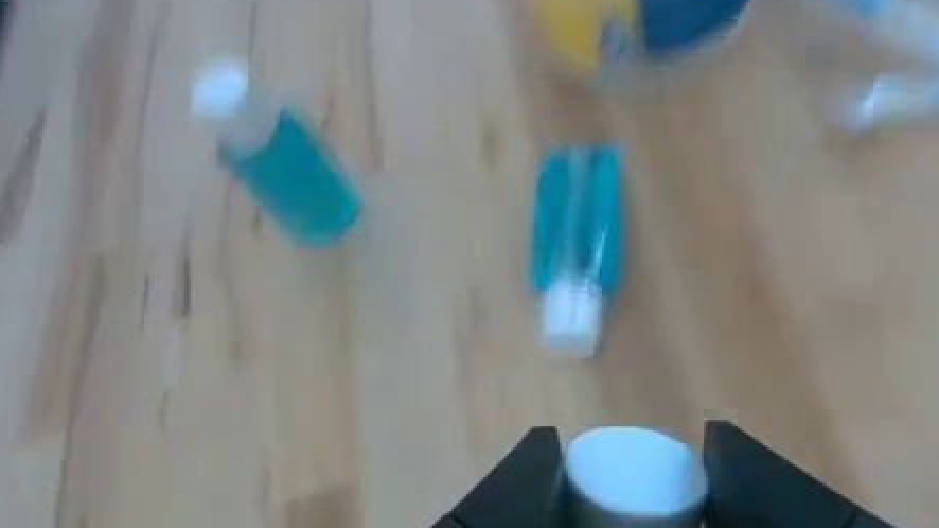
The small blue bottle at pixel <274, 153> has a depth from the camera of 10.3 inches.
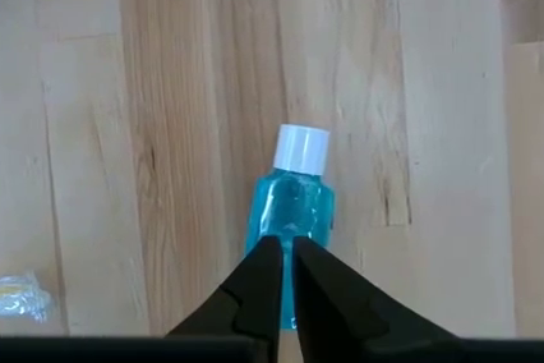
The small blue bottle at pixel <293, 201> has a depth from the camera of 7.1 inches.
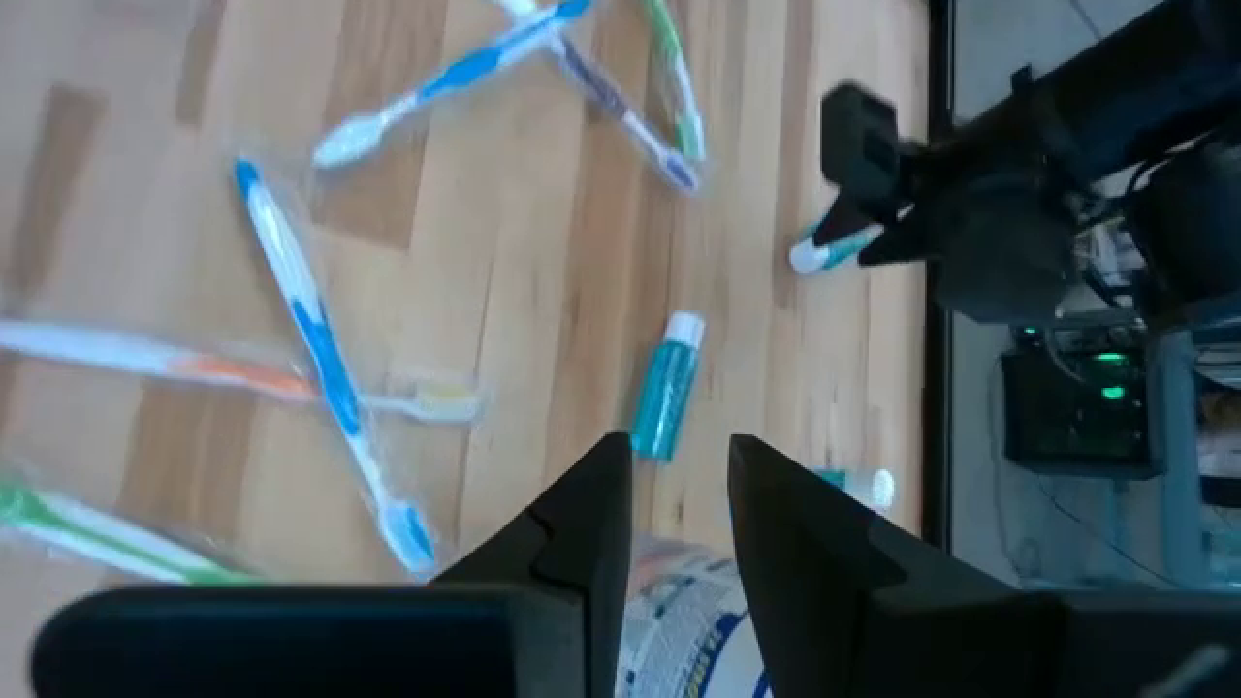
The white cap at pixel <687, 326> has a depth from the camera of 15.0 inches.
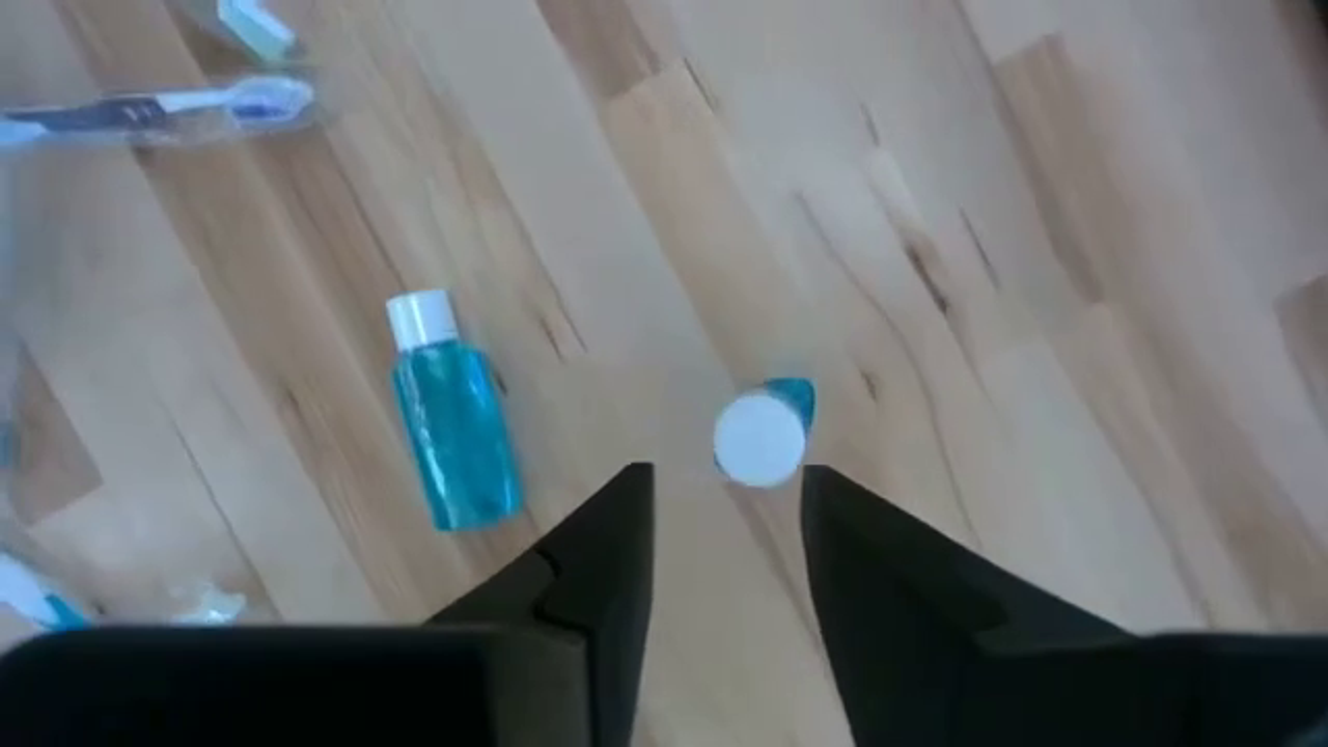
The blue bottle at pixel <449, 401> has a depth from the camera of 9.9 inches.
